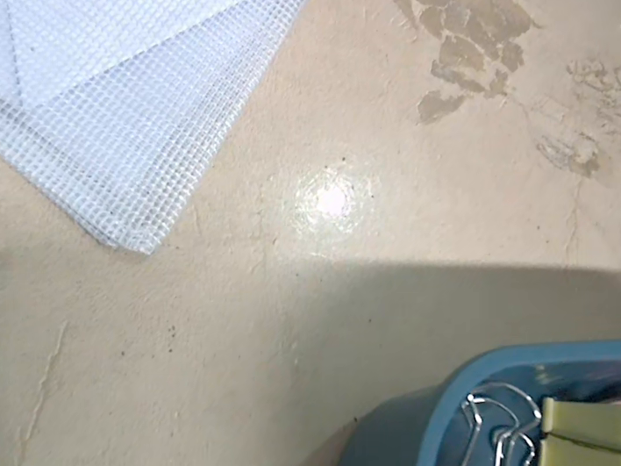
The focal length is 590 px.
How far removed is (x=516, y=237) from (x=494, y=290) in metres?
0.032

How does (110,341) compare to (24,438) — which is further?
(110,341)

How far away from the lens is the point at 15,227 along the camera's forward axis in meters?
0.186

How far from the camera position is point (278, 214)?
0.236 metres

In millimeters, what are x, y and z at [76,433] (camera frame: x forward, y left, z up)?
(177, 75, -60)

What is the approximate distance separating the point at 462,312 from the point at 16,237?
7.26 inches

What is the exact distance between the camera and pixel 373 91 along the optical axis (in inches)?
11.08

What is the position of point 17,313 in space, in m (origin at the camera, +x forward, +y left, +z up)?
(0.179, 0.095, -0.024)

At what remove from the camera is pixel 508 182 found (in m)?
0.307

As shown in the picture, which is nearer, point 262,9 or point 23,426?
point 23,426

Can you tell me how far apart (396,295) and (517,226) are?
8.4cm

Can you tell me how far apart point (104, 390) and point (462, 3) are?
0.266 meters

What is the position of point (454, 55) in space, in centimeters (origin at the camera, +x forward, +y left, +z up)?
(31.6, -7.1, 8.5)

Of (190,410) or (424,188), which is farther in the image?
(424,188)

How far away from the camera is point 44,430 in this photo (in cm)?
17.3

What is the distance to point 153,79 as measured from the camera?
220 millimetres

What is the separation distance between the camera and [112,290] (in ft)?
0.640

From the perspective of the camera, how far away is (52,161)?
0.637 ft

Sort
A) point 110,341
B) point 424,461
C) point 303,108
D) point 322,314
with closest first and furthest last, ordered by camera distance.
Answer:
1. point 424,461
2. point 110,341
3. point 322,314
4. point 303,108

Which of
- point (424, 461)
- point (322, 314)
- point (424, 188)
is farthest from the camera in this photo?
point (424, 188)

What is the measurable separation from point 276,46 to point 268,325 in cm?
11.0

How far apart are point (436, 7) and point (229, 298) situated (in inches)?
7.66

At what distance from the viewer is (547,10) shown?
36.8 centimetres
